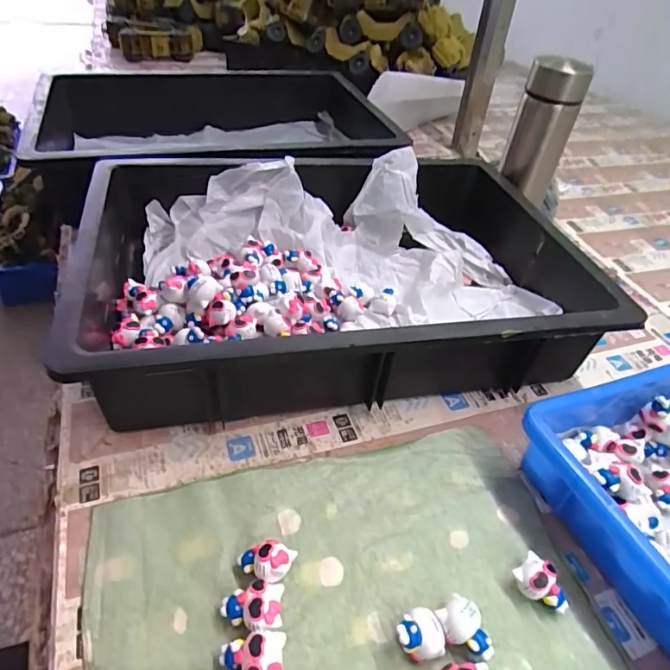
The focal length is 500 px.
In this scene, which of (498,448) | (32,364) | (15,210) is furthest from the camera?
(15,210)

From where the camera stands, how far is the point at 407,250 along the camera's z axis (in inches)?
22.82

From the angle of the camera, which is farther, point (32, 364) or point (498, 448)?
point (32, 364)

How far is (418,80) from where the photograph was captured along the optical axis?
81.0 centimetres

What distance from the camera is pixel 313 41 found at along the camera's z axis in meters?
0.995

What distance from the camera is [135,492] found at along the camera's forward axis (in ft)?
1.135

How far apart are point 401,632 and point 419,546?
6.7 centimetres

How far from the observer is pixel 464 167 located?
615mm

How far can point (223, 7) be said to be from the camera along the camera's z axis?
1.378 m

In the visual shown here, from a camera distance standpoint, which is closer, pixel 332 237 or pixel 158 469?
pixel 158 469

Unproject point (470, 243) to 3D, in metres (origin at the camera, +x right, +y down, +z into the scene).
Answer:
(0.161, -0.109, 0.591)

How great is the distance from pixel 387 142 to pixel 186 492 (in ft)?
1.583

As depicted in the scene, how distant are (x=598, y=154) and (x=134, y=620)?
3.340 ft

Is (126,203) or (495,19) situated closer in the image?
(126,203)

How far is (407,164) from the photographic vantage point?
22.43 inches

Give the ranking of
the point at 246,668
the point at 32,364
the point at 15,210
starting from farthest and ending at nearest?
the point at 15,210 → the point at 32,364 → the point at 246,668

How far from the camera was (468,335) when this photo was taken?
0.369 m

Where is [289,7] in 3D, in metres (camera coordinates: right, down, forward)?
(-0.095, -0.684, 1.044)

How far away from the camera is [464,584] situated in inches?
12.70

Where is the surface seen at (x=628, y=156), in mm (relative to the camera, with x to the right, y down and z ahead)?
(546, -332, 933)

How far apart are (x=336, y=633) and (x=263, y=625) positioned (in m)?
0.046

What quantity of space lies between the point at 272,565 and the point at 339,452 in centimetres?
11.0

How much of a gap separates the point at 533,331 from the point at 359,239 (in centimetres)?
27.0
